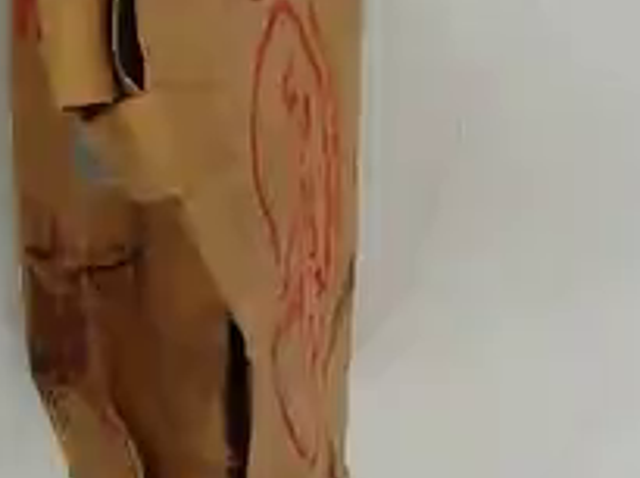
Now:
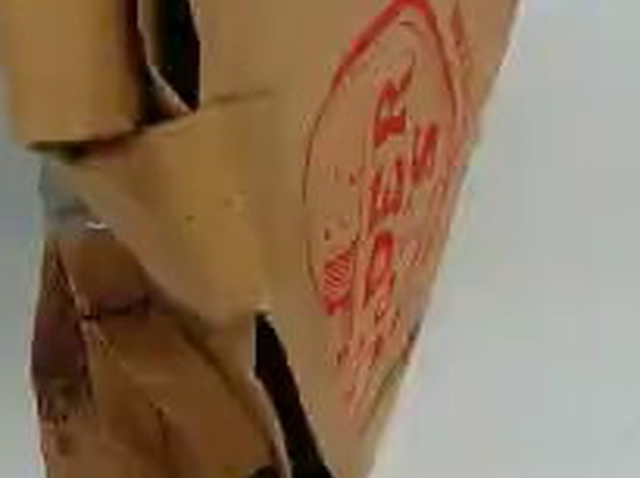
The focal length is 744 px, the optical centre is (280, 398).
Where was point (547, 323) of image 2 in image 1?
[518, 295]
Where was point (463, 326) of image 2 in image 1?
[430, 301]
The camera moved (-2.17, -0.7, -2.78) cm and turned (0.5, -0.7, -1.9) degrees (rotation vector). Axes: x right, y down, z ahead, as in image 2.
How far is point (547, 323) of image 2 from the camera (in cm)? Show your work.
Match in image 1: (518, 295)
Lens distortion: small
Corrected for the turn = (518, 295) rotated by (-0.5, 0.7, 1.9) degrees = (531, 309)
Parallax in x = 531 − 547 = -16 px
Pixels from centre = 531 − 280 = 251 px
Depth = (focal length × move right − pixels from centre × move ahead) / parallax = (744 × (-2.17) − 251 × (-2.78)) / (-16) = (-1614.48 − (-697.78)) / (-16) = -916.7 / (-16) = 57.3 cm
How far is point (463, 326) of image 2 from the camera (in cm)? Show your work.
Match in image 1: (430, 301)
Lens distortion: small
Corrected for the turn = (430, 301) rotated by (-0.5, 0.7, 1.9) degrees = (442, 313)
Parallax in x = 442 − 463 = -21 px
Pixels from centre = 442 − 280 = 162 px
Depth = (focal length × move right − pixels from centre × move ahead) / parallax = (744 × (-2.17) − 162 × (-2.78)) / (-21) = (-1614.48 − (-450.36)) / (-21) = -1164.12 / (-21) = 55.4 cm
